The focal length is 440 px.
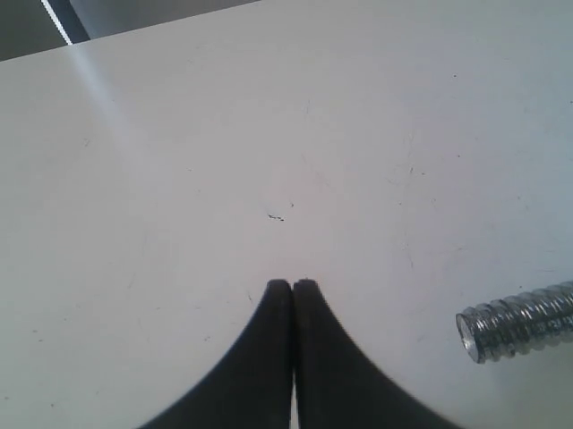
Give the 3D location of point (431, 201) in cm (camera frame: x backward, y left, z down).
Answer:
(-28.9, -9.6, 0.5)

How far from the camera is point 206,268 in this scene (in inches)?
11.24

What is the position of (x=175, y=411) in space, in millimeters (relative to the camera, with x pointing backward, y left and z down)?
(-63, 16, 31)

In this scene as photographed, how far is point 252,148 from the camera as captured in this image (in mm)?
381

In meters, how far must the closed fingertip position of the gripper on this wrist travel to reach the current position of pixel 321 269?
0.148

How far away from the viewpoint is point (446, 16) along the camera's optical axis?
0.496m

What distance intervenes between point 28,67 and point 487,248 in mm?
699

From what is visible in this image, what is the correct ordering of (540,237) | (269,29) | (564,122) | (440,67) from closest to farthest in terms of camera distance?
(540,237), (564,122), (440,67), (269,29)

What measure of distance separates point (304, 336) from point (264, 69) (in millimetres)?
444

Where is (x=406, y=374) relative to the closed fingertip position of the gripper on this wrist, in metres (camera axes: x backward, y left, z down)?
(-0.088, -0.055, 0.053)

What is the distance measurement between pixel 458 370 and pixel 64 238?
11.32 inches

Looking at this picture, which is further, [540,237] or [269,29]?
[269,29]

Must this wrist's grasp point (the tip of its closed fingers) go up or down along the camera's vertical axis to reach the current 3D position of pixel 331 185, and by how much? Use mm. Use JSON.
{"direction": "up", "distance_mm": 39}

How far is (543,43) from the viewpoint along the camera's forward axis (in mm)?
411

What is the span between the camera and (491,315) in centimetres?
16.8

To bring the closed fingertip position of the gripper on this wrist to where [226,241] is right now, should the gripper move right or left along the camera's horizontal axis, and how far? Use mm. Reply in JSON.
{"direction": "left", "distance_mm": 41}

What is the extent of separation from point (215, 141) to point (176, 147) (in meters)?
0.037

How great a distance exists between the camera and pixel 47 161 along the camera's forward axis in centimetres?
43.9

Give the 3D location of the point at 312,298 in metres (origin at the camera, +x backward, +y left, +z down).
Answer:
(-0.105, -0.006, 0.025)

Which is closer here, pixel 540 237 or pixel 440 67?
pixel 540 237

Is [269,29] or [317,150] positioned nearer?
[317,150]

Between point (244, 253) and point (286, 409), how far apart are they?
0.737 feet

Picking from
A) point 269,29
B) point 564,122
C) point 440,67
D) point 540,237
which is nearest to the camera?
point 540,237

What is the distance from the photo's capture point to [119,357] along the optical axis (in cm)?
24.8

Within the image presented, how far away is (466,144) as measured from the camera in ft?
1.069

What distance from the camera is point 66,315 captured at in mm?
280

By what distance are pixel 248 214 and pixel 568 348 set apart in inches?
7.87
